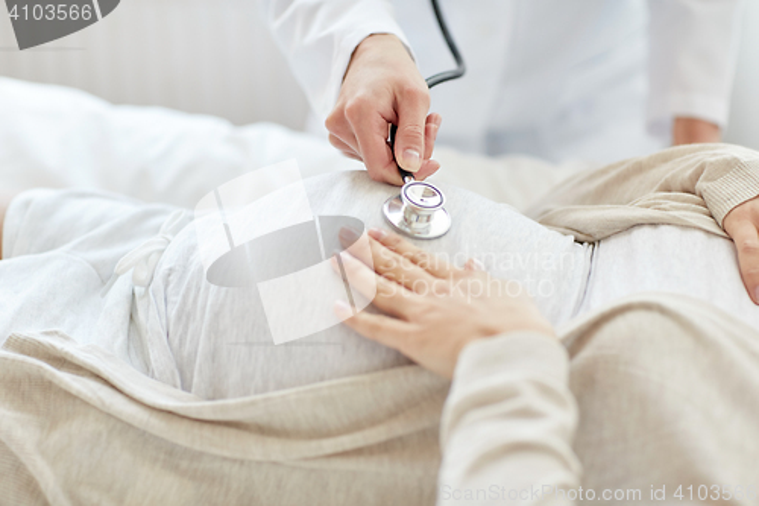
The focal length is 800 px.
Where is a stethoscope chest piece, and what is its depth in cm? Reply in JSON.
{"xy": [418, 211], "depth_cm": 52.1}
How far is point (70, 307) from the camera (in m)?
0.554
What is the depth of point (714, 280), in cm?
49.8
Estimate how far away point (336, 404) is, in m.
0.464
